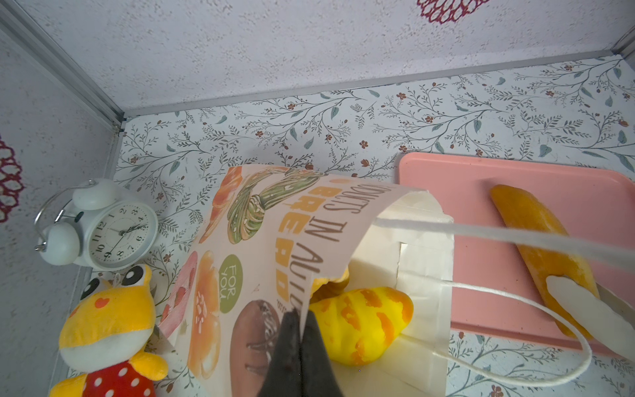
Input: If I'm looking through this camera, how far away is pixel column 555, row 347?
Output: approx. 29.7 cm
Input: How far apart, point to point, are pixel column 424, row 121 and pixel column 277, row 58?
Output: approx. 32.8 cm
Input: Which is closer to the camera if you compare pixel column 424, row 121 and pixel column 495, row 295?
Output: pixel column 495, row 295
Input: Work out how far pixel column 277, row 58 is from the camera's viewpoint.
Output: approx. 47.1 cm
Input: what is distance of pixel column 143, row 48 to the camera
Output: approx. 42.1 cm
Input: If you measured straight from pixel column 311, row 37 to pixel column 555, row 347 with a ruler, what would you get?
Output: approx. 59.4 cm
Input: I want to know how far pixel column 543, row 194 is from the camera.
Output: approx. 37.8 cm
